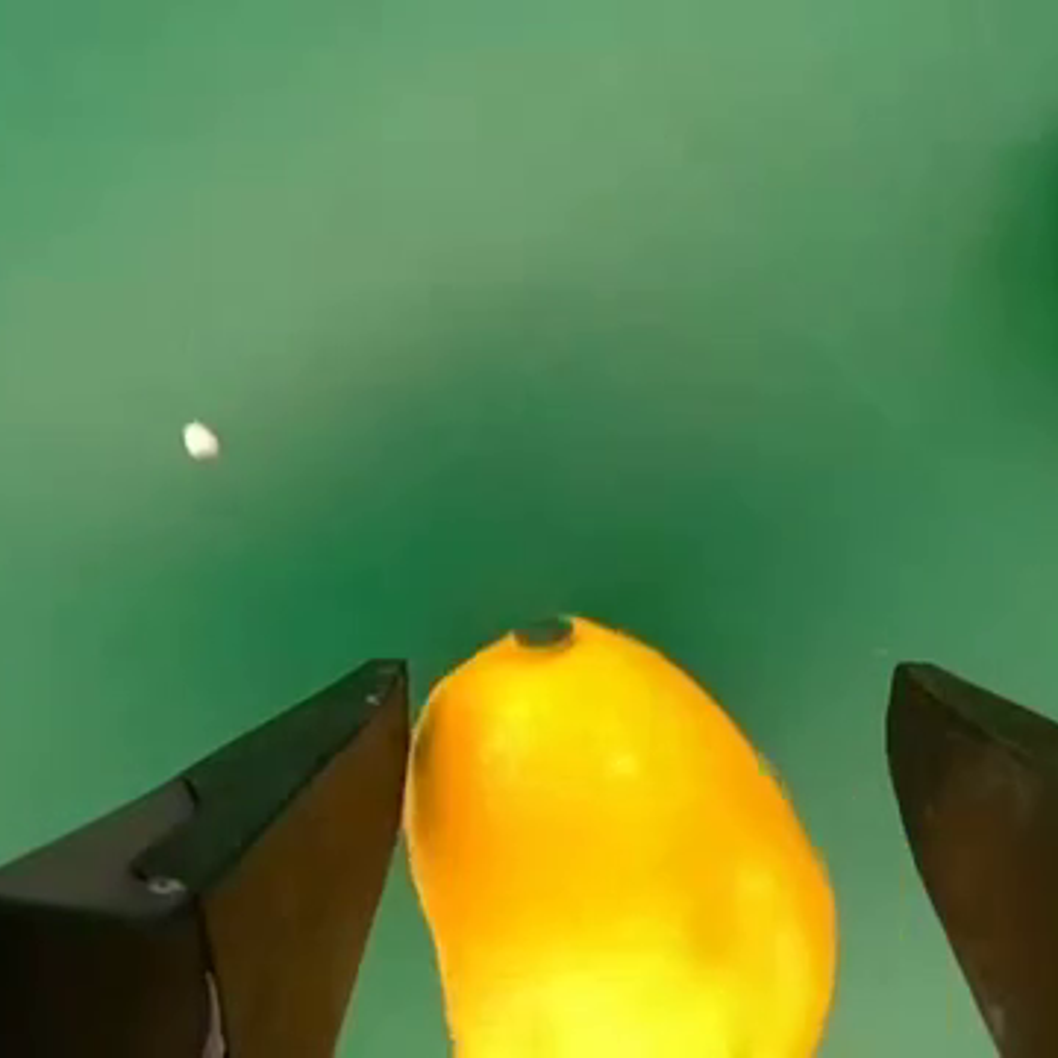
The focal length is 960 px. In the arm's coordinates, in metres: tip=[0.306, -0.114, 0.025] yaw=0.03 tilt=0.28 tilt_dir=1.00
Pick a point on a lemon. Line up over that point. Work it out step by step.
Lemon: pixel (609, 839)
Where the gripper would land: (619, 706)
Error right in the image ≈ -0.003 m
Error up in the image ≈ -0.012 m
Image right, in the arm's axes = (cos(yaw), sin(yaw)) = (cos(0.03), sin(0.03)) = (1.000, 0.030)
Image up, in the arm's axes = (-sin(yaw), cos(yaw)) = (-0.030, 1.000)
Move = error right · image right + error up · image up = -0.003 · (1.000, 0.030) + (-0.012) · (-0.030, 1.000) = (-0.003, -0.012) m
Target = tip + move = (0.306, -0.114) + (-0.003, -0.012) = (0.303, -0.126) m
Distance to move = √((-0.003)² + (-0.012)²) = 0.012 m
Lined up already (within 0.02 m)? 0.012 < 0.02, so yes
